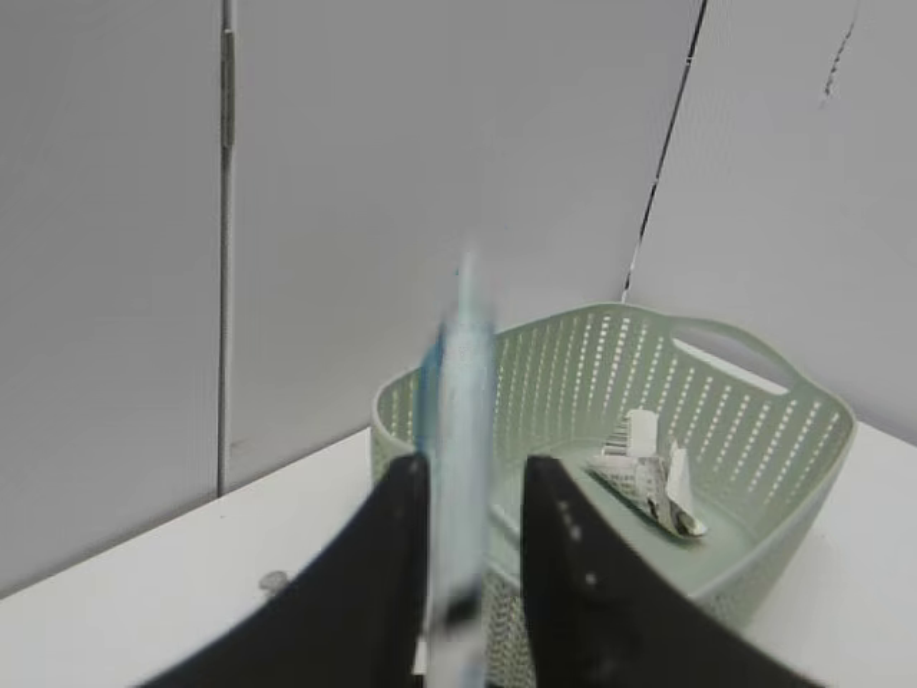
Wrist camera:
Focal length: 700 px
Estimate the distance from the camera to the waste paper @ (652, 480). About 385 mm from the camera.
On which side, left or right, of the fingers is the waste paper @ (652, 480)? My answer: right.
